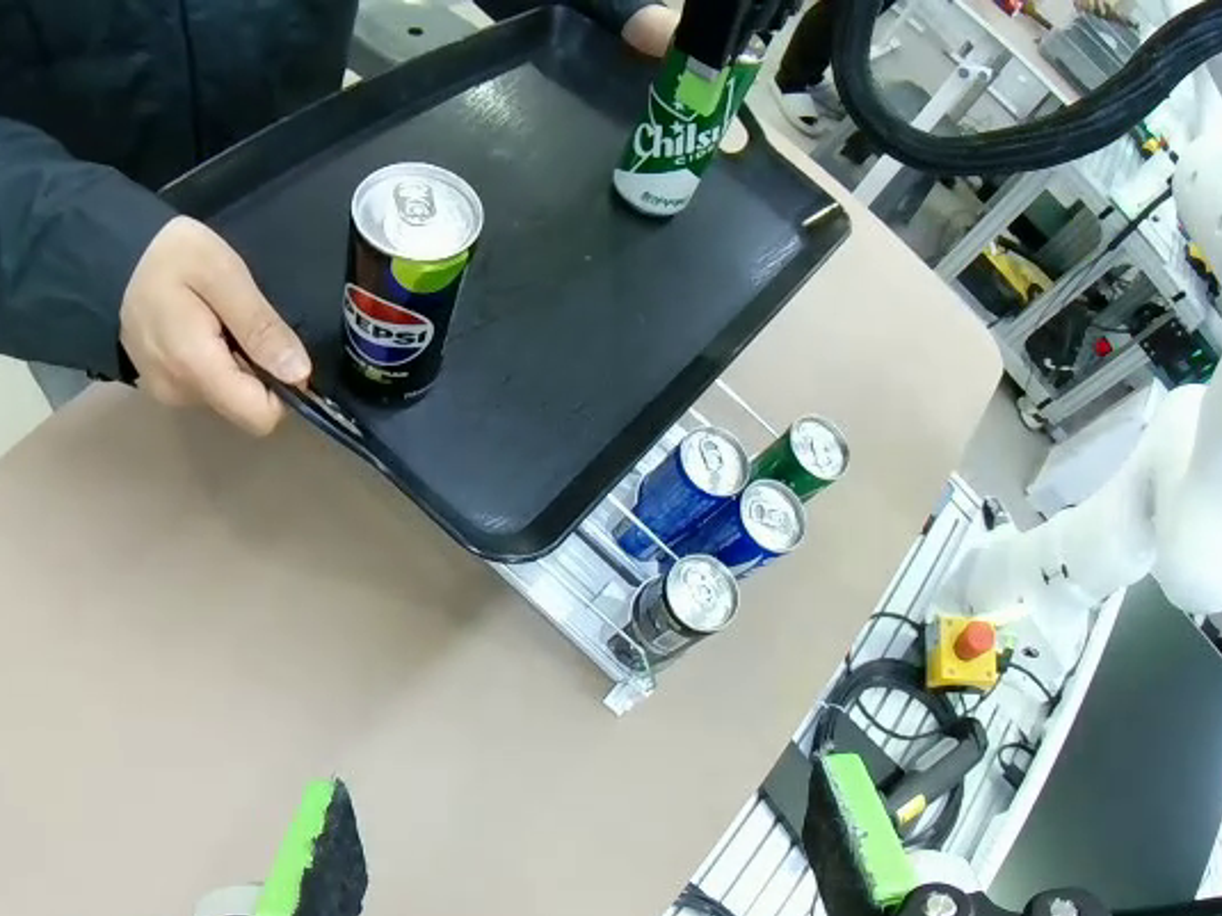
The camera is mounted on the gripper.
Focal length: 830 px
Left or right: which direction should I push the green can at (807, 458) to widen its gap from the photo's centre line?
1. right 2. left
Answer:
1
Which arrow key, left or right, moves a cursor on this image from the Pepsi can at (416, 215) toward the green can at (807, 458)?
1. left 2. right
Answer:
2
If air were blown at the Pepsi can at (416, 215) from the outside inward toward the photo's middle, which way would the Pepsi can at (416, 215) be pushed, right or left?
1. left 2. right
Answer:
2
